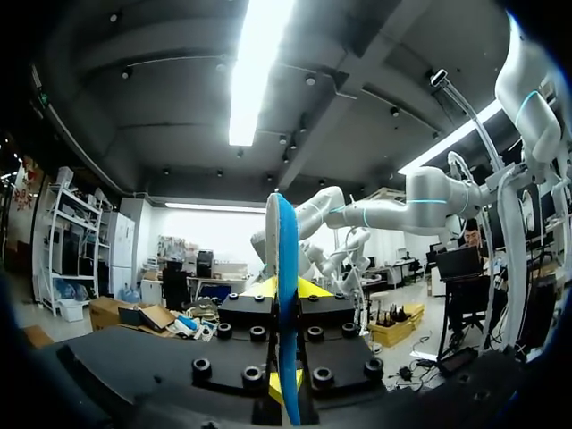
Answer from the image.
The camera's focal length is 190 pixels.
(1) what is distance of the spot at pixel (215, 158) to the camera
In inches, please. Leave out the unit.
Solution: 153.1
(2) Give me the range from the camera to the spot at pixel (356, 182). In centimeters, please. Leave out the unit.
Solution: 533.2
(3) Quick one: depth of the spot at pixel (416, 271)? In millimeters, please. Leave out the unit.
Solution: 5107
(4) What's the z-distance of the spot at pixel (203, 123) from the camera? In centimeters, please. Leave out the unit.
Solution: 286.0
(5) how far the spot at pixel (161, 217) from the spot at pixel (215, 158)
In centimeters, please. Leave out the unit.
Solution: 232.6
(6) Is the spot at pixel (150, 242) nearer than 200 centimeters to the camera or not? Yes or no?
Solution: no
